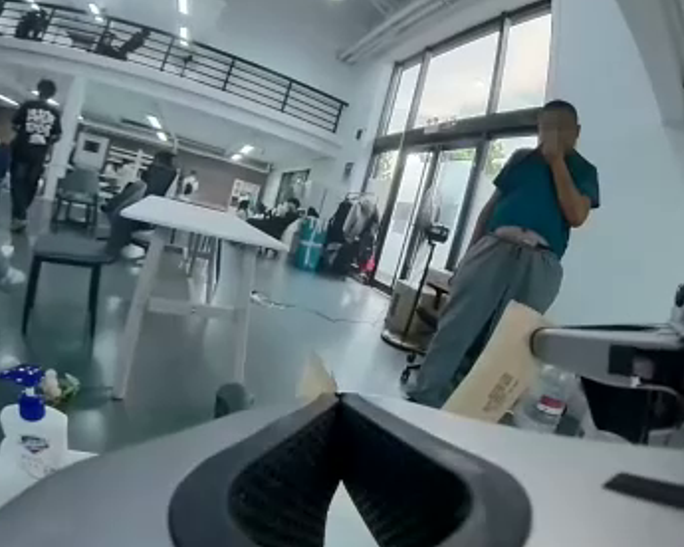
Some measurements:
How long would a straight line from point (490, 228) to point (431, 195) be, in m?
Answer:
I'd say 2.782 m.
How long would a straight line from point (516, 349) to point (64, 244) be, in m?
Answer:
I'd say 1.808 m.
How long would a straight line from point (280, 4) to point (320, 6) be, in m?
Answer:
I'd say 0.803 m.
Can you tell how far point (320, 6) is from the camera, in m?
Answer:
About 4.513 m.
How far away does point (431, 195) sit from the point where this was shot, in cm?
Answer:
Looks like 394.8 cm.
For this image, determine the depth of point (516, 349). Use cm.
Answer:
Maybe 21.3 cm.
